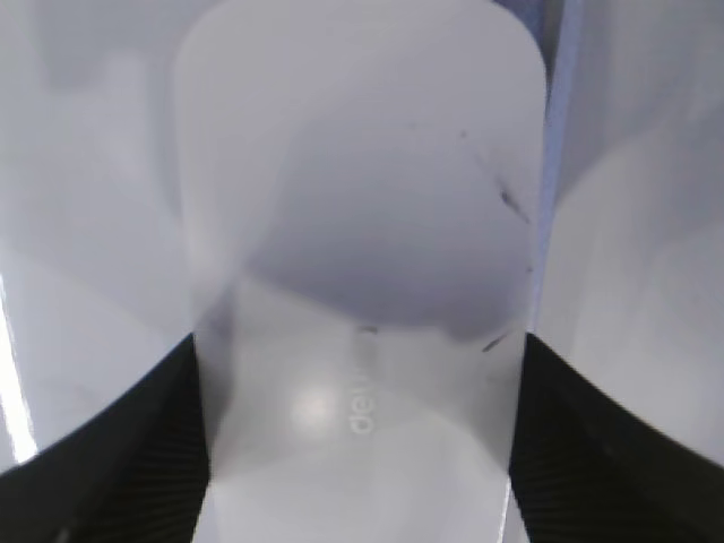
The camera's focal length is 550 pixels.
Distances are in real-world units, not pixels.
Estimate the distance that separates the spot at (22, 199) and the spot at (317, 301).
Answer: roughly 7.5 centimeters
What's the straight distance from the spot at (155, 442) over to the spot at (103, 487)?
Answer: ~1.5 centimeters
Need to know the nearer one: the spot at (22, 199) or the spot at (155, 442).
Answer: That's the spot at (155, 442).
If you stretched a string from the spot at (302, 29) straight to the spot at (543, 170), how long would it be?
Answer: I'd say 7.0 centimeters.
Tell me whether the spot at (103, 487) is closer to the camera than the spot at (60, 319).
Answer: Yes.
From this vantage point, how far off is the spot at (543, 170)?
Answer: Roughly 13.2 centimeters from the viewpoint.
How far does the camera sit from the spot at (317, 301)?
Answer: That's 9.6 centimeters.
